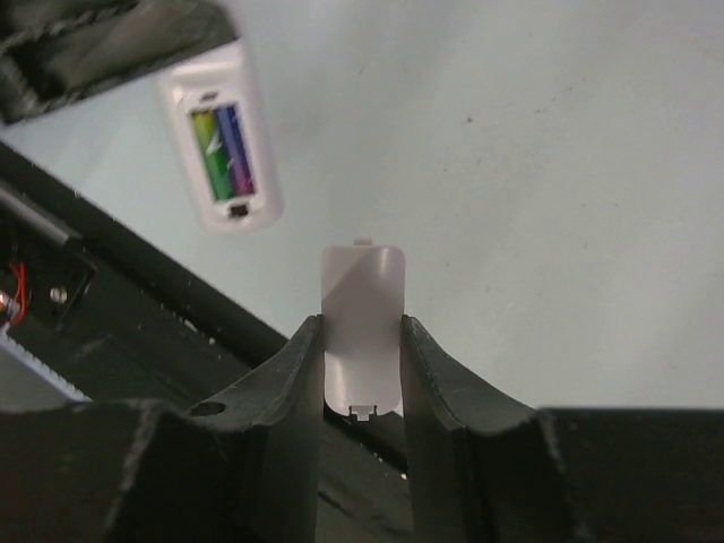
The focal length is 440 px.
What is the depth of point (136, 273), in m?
0.425
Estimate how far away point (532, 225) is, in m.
0.374
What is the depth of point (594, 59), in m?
0.364
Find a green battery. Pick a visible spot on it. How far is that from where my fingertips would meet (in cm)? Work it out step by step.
Where the fingertips would meet: pixel (363, 324), depth ≈ 14.9 cm
Green battery: pixel (215, 155), depth ≈ 20.8 cm
Ahead = object depth - fingertip depth = 20.8 - 14.9 = 5.9 cm
Right of the fingertips ≈ -7.0 cm
Down from the fingertips ≈ -7.3 cm
Distance = √(ahead² + right² + down²) = √(5.9² + (-7.0)² + (-7.3)²) = 11.7 cm
